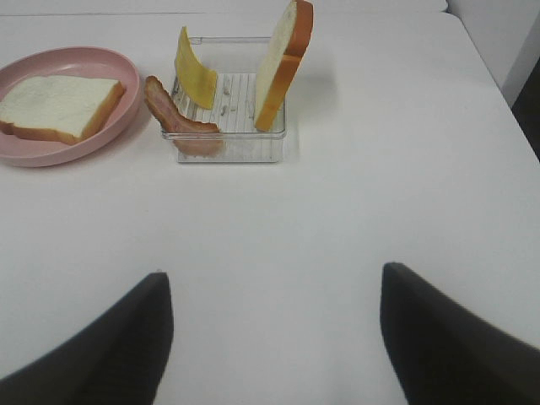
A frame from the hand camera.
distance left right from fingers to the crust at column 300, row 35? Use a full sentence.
Centering the tool tip on the crust at column 300, row 35 calls for a sideways translation of 3.5 centimetres right.

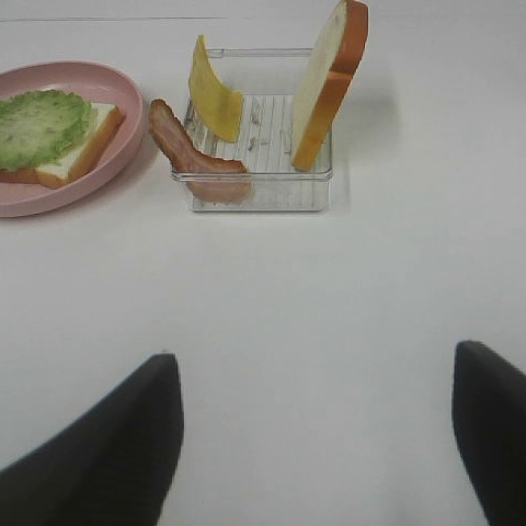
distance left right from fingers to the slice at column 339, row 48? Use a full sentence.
Centering the tool tip on the slice at column 339, row 48 calls for a sideways translation of 2.8 centimetres right.

